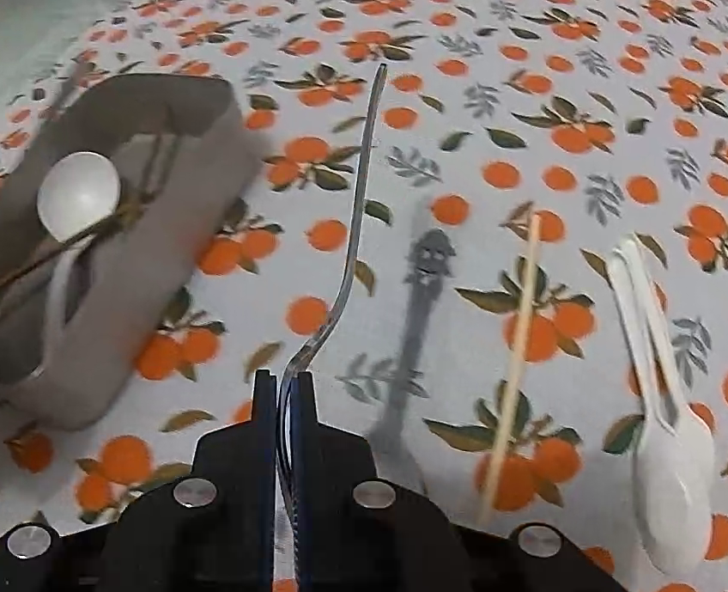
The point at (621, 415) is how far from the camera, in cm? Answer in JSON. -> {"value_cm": 21.0}
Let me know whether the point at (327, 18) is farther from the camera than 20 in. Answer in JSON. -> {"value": false}
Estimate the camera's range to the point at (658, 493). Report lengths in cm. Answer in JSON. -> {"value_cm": 17.4}
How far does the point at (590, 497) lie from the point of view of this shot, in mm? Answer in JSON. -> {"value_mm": 193}
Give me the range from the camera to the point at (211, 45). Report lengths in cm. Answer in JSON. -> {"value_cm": 40.5}
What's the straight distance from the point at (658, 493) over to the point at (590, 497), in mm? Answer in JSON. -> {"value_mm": 30}
